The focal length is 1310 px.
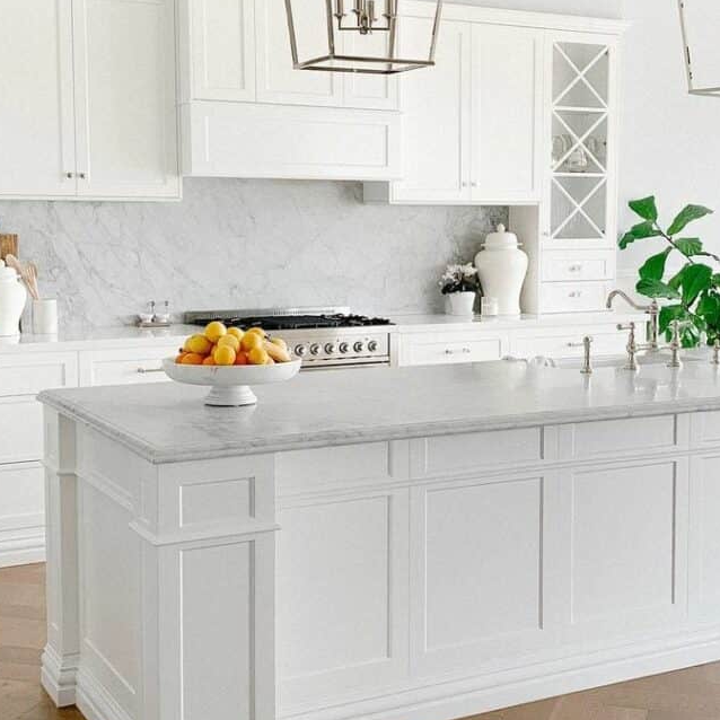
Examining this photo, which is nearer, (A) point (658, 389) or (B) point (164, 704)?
(B) point (164, 704)

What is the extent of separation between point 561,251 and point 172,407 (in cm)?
387

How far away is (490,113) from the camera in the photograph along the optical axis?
6616 millimetres

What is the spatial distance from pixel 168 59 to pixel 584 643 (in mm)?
3295

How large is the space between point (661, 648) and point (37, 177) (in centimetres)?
324

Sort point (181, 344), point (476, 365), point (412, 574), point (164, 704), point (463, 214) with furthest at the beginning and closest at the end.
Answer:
1. point (463, 214)
2. point (181, 344)
3. point (476, 365)
4. point (412, 574)
5. point (164, 704)

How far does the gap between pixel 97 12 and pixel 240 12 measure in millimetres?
618

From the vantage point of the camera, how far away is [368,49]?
6.09 m

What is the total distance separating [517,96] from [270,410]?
3715 mm

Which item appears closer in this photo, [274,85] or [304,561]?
[304,561]

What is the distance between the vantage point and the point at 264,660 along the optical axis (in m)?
3.06

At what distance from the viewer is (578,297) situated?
22.9ft

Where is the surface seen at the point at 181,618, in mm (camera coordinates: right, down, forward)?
(-409, 592, 2969)

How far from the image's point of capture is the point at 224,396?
3.43m

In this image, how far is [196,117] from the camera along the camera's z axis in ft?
18.9

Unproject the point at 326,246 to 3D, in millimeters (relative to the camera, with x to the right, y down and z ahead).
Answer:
(-167, -571, 6654)

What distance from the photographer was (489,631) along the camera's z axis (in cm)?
364

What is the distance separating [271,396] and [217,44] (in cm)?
260

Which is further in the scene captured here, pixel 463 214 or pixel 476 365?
pixel 463 214

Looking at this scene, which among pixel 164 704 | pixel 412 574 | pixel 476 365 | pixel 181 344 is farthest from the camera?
pixel 181 344

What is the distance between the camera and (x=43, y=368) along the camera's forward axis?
537 centimetres

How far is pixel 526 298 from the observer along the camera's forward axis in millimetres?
6963

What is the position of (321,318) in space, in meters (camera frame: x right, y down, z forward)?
(-0.19, -0.20, 6.28)
